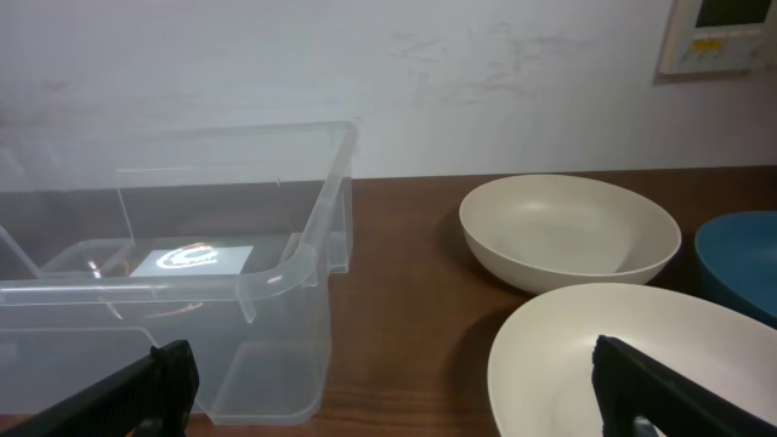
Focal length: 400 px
Hey, is the white bowl located at <562, 231> at most 10 inches away from the gripper's fingertips if you measure in a straight line? Format: JSON

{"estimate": false}

Which way across the photo must the white bowl located at <562, 231> be dragged so that it reaches the blue-rimmed bowl located at <737, 237>? Answer right or left. Format: JSON

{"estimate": "right"}

Does forward motion of 5 inches put the gripper's fingertips on the far side of the point level with the blue-rimmed bowl located at <737, 237>? Format: JSON

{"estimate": false}

